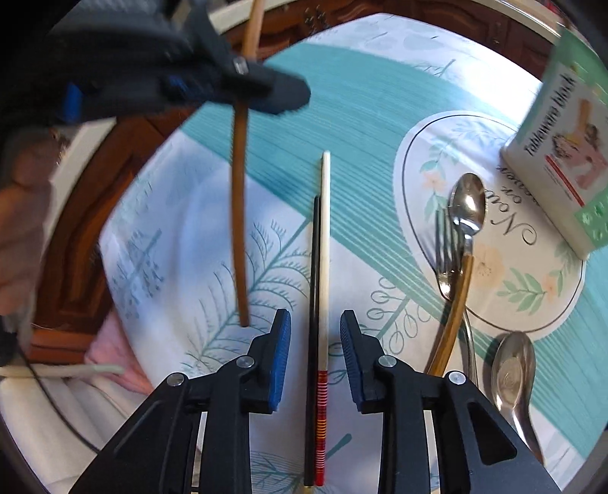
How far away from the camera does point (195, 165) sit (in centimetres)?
19.7

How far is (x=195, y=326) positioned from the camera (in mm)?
153

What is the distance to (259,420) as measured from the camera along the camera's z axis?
0.127 metres

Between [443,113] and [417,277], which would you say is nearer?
[417,277]

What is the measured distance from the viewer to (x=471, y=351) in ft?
0.363

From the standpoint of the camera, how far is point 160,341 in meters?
0.157

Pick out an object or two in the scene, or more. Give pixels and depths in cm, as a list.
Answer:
- fork [443, 247]: 13.2 cm
- black chopstick [314, 289]: 14.0 cm
- gold handle [466, 213]: 13.2 cm
- white chopstick [324, 243]: 14.6 cm

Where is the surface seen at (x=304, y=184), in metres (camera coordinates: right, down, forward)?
(-0.007, -0.056, 0.163)

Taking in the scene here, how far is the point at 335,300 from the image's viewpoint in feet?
0.454

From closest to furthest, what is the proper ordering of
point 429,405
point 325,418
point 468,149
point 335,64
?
1. point 429,405
2. point 325,418
3. point 468,149
4. point 335,64

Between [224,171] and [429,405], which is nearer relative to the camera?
[429,405]

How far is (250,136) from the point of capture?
0.190 metres

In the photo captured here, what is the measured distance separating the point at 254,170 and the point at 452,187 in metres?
0.155

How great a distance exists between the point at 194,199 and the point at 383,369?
0.645ft

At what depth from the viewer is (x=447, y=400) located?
0.056 metres

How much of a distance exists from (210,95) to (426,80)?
23.0 cm

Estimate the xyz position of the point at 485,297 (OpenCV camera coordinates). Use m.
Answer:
(0.111, 0.024, 0.118)

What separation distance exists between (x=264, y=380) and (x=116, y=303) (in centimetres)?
22.6
